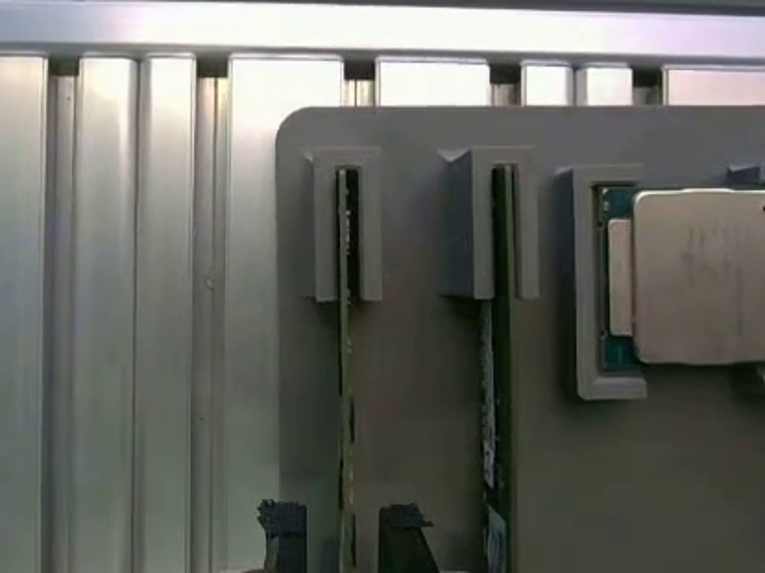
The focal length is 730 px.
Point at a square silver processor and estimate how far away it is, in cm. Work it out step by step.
Pixel: (708, 246)
Endpoints: (709, 189), (709, 365)
Size in pixels = 365 - 189 = 176 px
True size: about 4.3 cm
Distance from the camera = focal length * true size / size in pixels = 730 * 4.3 / 176 = 17.8 cm
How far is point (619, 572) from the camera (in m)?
0.188
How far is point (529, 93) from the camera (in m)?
0.198
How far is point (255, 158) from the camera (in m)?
0.194
